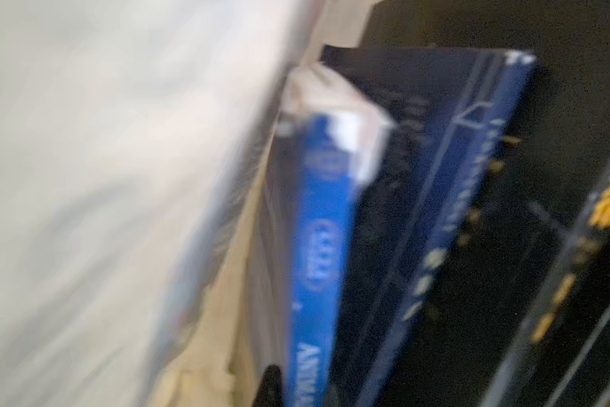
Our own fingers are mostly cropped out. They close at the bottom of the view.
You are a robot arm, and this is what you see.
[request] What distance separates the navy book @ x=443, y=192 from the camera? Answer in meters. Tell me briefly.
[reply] It's 0.098m away.
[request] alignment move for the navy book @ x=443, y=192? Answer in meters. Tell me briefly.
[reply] 0.044m to the right and 0.044m up.
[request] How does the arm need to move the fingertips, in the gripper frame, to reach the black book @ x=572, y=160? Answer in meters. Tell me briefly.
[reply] Move 0.065m to the right, 0.059m up and 0.011m forward.
